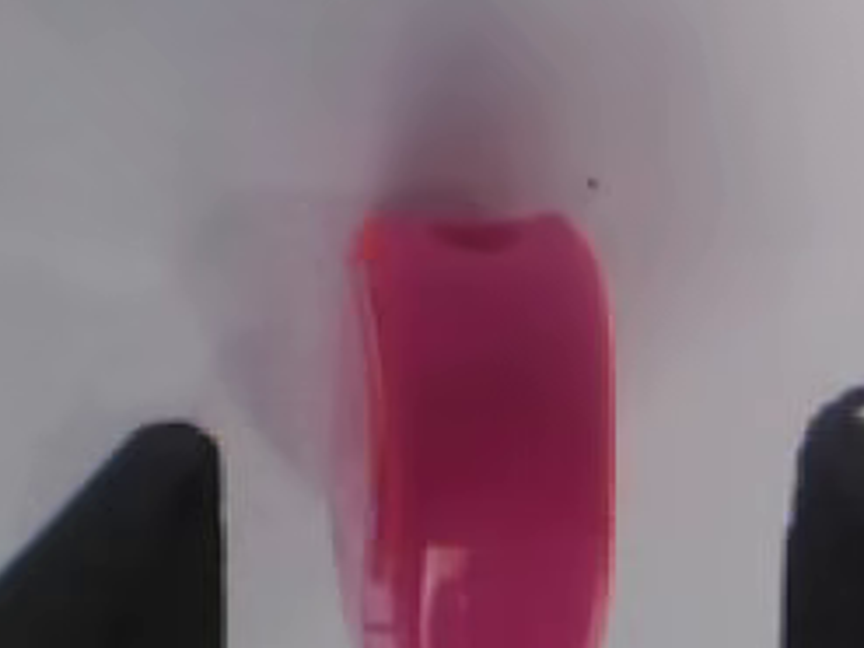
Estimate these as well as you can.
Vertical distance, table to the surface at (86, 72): 0.0 cm
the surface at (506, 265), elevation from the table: 2.1 cm
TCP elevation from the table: 4.2 cm
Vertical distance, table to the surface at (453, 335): 2.7 cm
